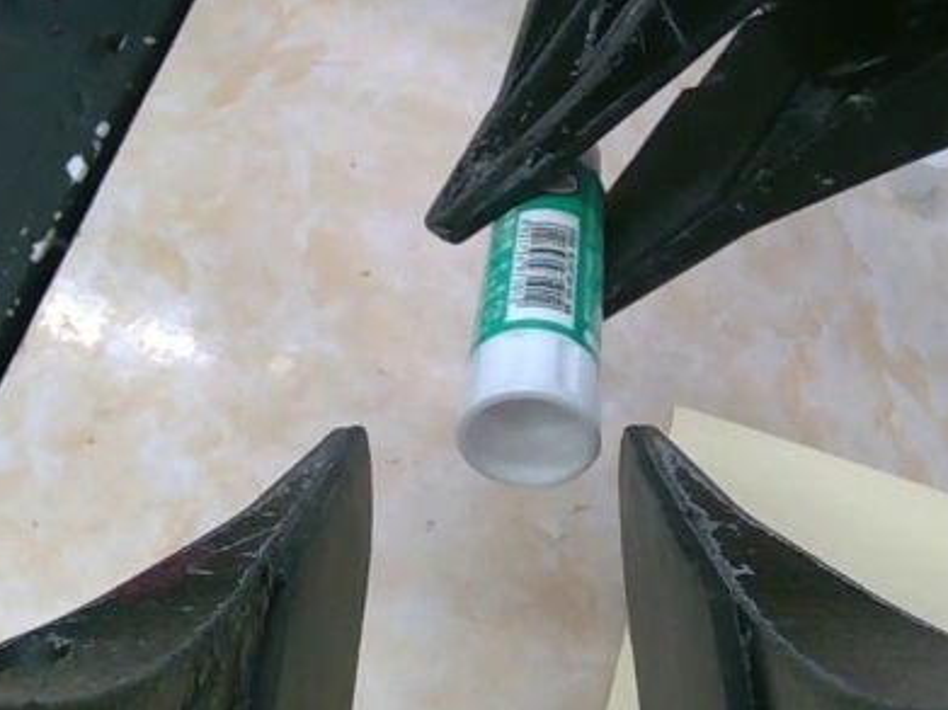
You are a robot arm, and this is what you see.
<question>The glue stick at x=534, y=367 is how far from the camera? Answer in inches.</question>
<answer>5</answer>
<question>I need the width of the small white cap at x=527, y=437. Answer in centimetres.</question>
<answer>2</answer>
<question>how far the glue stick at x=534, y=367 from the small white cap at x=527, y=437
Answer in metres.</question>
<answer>0.01</answer>
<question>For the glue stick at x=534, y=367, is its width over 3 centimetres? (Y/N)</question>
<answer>N</answer>
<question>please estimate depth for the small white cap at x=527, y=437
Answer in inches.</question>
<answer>6</answer>
